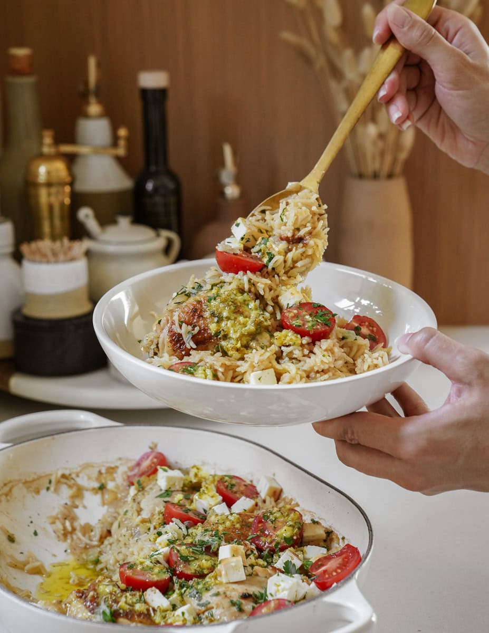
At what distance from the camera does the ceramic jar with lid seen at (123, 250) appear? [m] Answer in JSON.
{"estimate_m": 1.49}
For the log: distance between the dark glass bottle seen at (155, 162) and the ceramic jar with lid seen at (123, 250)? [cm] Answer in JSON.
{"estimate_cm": 15}
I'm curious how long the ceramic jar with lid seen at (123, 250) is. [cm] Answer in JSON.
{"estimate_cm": 11}
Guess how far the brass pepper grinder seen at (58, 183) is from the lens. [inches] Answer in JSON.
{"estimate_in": 60}
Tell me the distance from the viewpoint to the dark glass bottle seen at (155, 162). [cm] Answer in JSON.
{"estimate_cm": 157}
